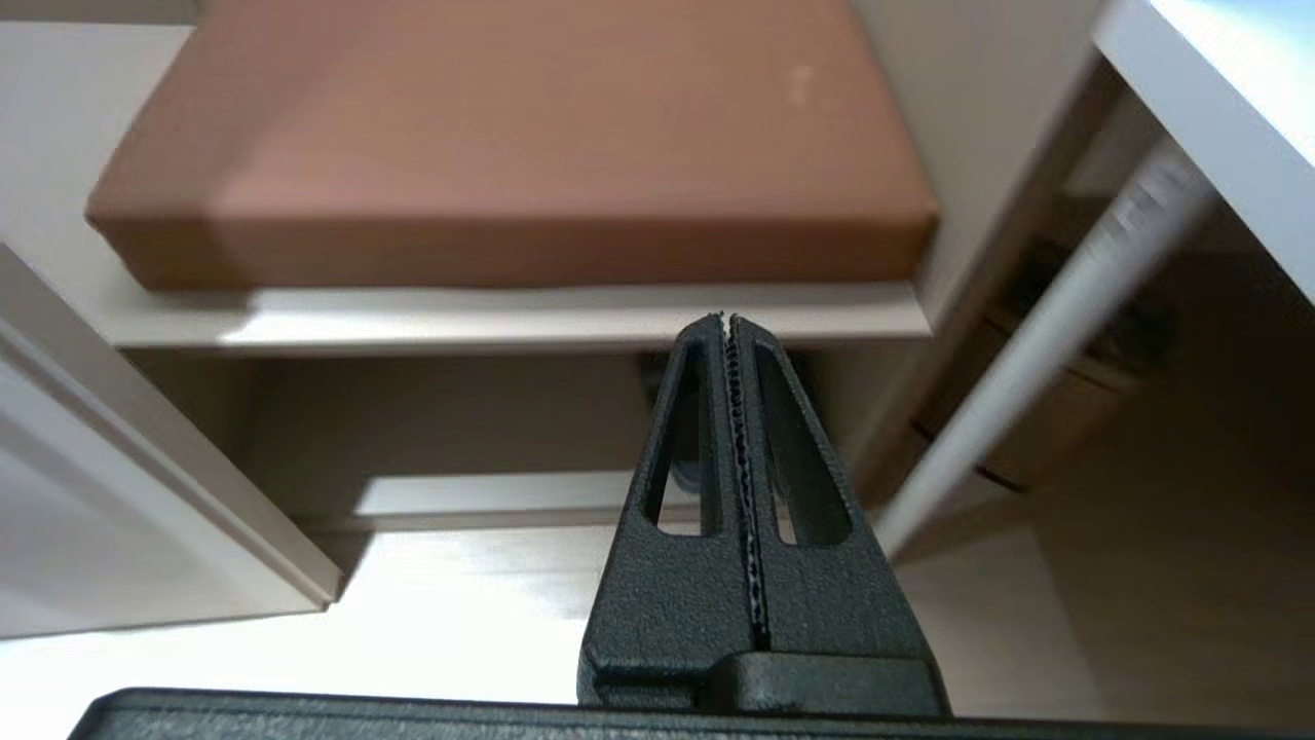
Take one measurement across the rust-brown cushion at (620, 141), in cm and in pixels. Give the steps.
Actual size ≈ 67.9 cm
Opposite edges: (121, 144), (907, 140)
Size in pixels = √((907 - 121)² + (144 - 140)²) = 786 px
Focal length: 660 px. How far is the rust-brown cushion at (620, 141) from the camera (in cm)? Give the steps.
Distance from the camera = focal length × actual size / size in pixels = 660 × 67.9 / 786 = 57.0 cm
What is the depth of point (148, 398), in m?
0.512
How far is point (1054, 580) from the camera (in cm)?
90.4
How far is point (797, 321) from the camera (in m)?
0.594
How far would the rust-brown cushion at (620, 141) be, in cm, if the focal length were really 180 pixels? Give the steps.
Distance from the camera = focal length × actual size / size in pixels = 180 × 67.9 / 786 = 15.5 cm
